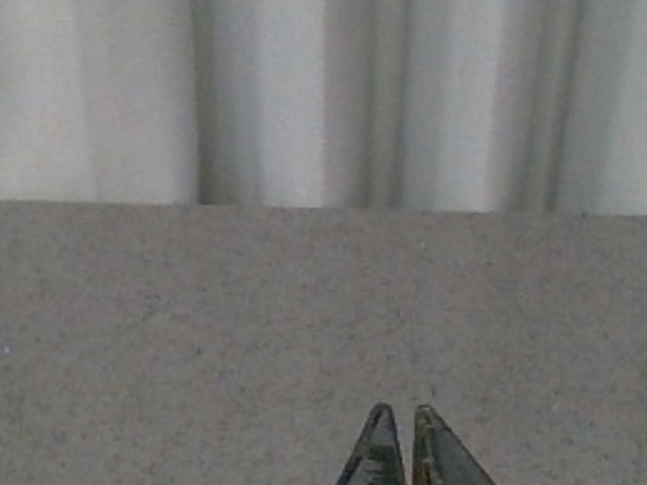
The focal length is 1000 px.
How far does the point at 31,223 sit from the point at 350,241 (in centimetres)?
22.7

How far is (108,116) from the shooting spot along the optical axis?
68.5 centimetres

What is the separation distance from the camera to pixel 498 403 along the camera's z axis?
21.66 inches

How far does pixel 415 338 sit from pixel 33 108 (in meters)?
0.312

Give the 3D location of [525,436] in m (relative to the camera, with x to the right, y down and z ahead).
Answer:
(0.106, 0.102, 0.530)

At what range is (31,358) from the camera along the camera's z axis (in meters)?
0.576

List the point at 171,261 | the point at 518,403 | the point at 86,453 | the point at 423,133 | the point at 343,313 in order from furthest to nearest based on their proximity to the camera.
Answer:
the point at 423,133 > the point at 171,261 > the point at 343,313 > the point at 518,403 > the point at 86,453

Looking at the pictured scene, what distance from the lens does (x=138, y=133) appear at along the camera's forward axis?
697mm

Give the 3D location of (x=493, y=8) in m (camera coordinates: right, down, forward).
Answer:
(0.113, -0.156, 0.662)

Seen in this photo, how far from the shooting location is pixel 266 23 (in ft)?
2.200

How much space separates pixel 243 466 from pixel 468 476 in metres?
0.431

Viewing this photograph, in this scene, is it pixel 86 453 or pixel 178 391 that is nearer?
pixel 86 453

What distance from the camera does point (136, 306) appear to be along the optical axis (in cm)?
62.1

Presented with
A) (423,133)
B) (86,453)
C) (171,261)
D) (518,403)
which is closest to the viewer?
(86,453)

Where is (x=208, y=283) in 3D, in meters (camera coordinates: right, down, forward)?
(-0.074, 0.026, 0.644)

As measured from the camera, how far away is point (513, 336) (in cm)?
60.5

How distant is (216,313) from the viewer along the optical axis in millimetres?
617

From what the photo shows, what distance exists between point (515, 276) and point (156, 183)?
0.264m

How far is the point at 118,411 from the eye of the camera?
54.0cm

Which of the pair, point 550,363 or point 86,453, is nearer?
point 86,453

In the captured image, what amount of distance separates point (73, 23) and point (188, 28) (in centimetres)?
7.7

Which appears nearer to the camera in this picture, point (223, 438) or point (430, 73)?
point (223, 438)
